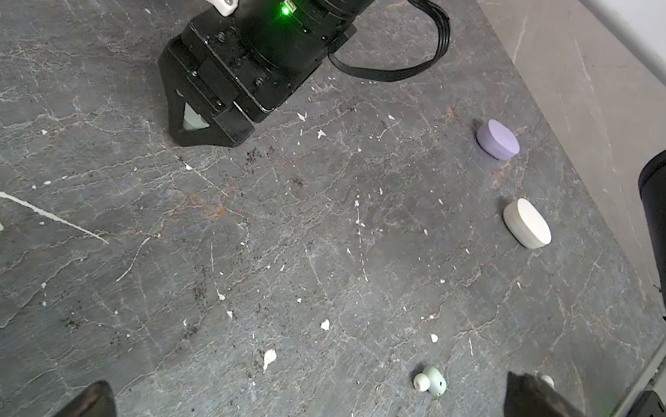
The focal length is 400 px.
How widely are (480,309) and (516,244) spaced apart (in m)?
0.122

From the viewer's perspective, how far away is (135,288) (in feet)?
0.828

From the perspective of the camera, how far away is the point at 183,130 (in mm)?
300

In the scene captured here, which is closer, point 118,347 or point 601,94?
point 118,347

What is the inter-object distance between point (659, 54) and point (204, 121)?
0.873ft

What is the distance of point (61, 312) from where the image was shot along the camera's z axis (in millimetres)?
227

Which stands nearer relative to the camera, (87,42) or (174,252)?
(174,252)

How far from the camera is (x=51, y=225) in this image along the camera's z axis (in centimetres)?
23.9

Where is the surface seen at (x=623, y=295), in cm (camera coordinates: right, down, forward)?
(40.9, 11.1, 59.6)

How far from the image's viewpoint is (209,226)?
0.294 meters

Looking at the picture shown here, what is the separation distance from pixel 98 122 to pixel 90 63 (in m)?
0.049

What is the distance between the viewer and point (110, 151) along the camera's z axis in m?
0.274

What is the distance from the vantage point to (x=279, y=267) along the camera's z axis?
31.3 centimetres

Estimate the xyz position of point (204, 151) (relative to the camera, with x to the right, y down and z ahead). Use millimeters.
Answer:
(-102, -44, 314)

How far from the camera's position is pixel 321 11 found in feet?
0.676

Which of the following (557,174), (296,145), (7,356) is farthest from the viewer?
(557,174)

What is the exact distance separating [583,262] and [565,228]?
47 mm

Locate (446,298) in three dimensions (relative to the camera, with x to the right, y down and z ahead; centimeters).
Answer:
(10.8, 7.8, 40.0)

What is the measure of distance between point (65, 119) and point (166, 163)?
0.071m

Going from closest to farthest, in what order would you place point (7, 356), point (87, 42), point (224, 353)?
1. point (7, 356)
2. point (224, 353)
3. point (87, 42)

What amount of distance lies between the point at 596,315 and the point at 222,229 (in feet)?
1.605

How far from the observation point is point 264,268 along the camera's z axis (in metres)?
0.306

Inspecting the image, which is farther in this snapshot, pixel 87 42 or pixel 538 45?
pixel 538 45
